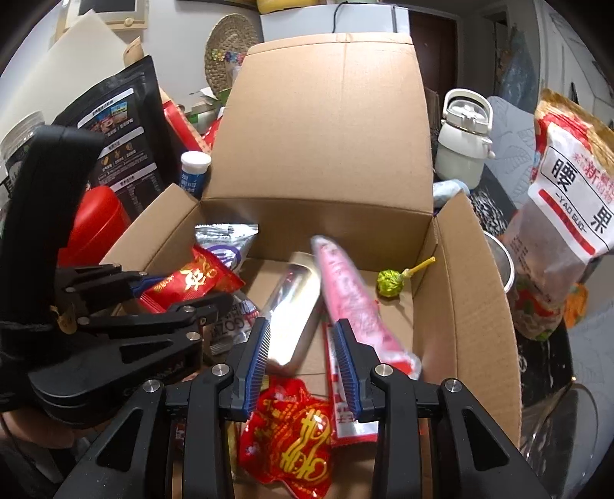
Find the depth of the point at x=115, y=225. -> 17.6 cm.
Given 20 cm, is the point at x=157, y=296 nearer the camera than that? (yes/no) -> Yes.
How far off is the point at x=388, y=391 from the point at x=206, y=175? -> 25.1 cm.
